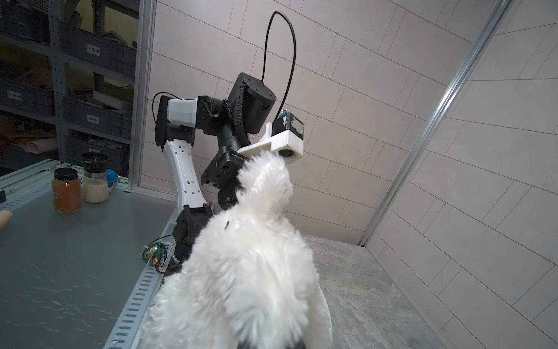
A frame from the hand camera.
Of the spot at pixel [40, 96] and the spot at pixel [259, 143], the one sitting further away is the spot at pixel [40, 96].
The photo places the spot at pixel [233, 66] at a depth of 678 mm.
The spot at pixel [153, 227] and the spot at pixel [40, 96] are 1808 mm apart.
The spot at pixel [233, 66] lies at a distance from the spot at pixel [323, 32] of about 312 mm.
As the crow flies, the spot at pixel [65, 245] to the spot at pixel [259, 143] is 521 mm.
The range from the camera to the spot at pixel [65, 245] is 424 mm.
Comparing the spot at pixel [153, 227] with the spot at pixel [323, 32], the nearer to the camera is the spot at pixel [153, 227].
